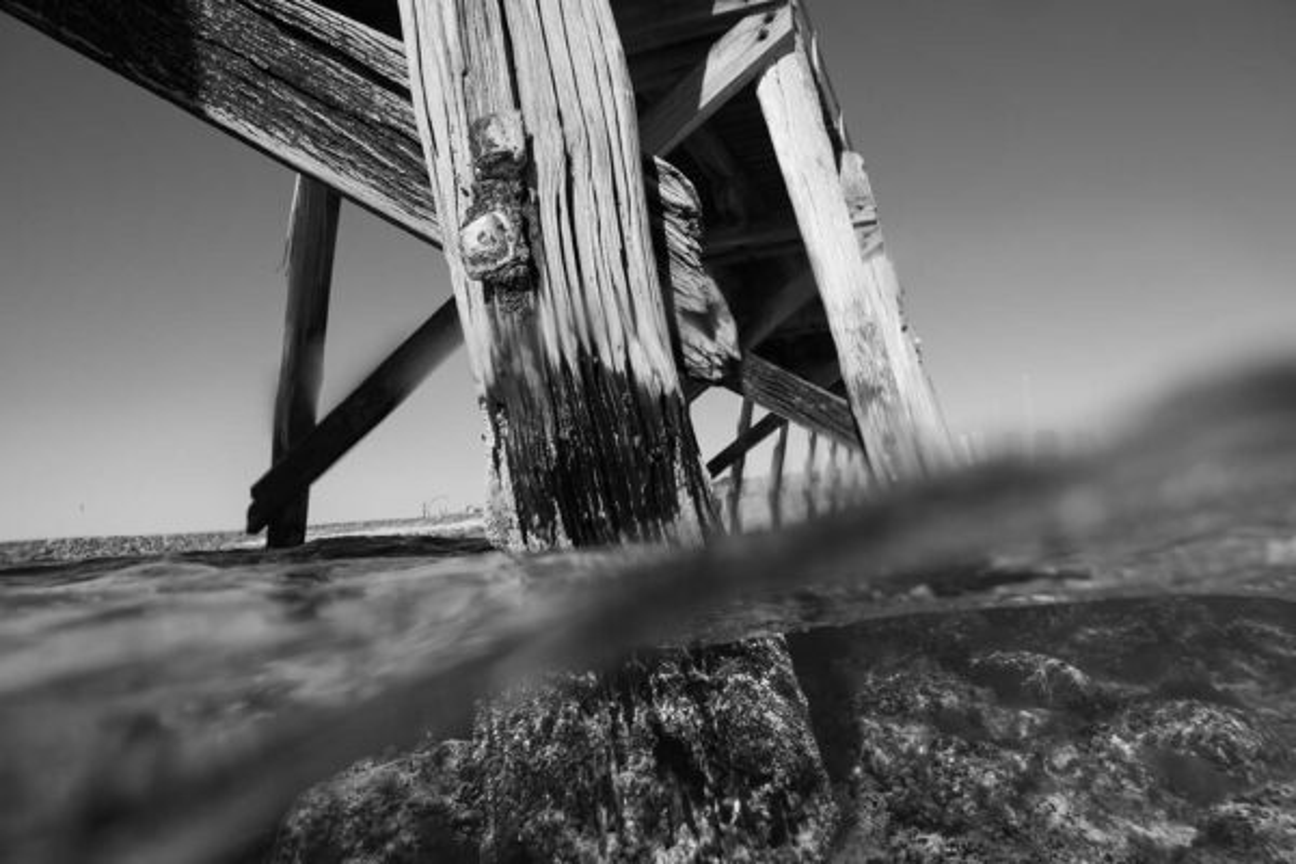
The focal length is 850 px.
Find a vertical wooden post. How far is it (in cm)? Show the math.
Position in the image: (582, 415)
Opposite edges: (504, 1), (666, 856)
Span in the image = √((666 - 504)² + (856 - 1)²) = 870 px
Real span ≈ 150.6 cm
Depth = focal length · real span / span in the image = 850 · 150.6 / 870 = 147.1 cm
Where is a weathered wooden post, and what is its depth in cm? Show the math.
Position in the image: (852, 281)
Opposite edges: (778, 61), (916, 471)
Span in the image = √((916 - 778)² + (471 - 61)²) = 433 px
Real span ≈ 142.4 cm
Depth = focal length · real span / span in the image = 850 · 142.4 / 433 = 279.5 cm
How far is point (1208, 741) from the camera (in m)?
2.965
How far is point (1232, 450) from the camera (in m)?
1.273
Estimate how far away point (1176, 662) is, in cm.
358.0
